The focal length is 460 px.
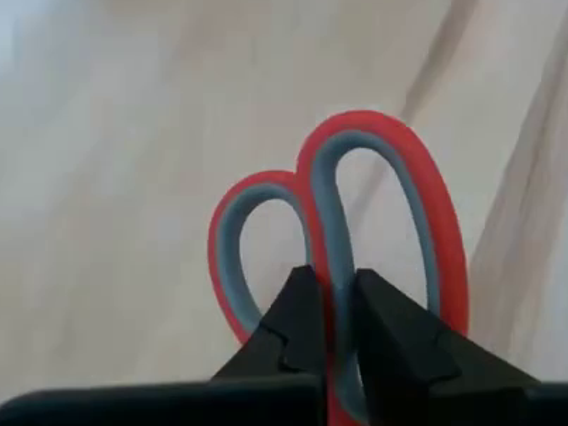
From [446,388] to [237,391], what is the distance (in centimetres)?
3.2

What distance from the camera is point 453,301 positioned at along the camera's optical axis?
9.1 centimetres

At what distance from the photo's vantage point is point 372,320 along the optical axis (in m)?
0.08

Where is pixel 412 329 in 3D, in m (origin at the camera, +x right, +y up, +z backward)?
(0.021, -0.019, -0.073)

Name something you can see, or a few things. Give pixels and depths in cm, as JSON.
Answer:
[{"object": "red-handled steel scissors", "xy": [338, 234], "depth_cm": 9.9}]

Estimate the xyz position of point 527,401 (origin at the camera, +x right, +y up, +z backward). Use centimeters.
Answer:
(2.0, -1.5, -3.7)

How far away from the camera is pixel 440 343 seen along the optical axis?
6.8cm

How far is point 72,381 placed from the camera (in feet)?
0.55

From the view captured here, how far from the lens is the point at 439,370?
0.200 feet

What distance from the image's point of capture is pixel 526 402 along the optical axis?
0.121 feet

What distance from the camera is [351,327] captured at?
0.10 meters

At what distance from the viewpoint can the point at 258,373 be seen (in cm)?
6.1
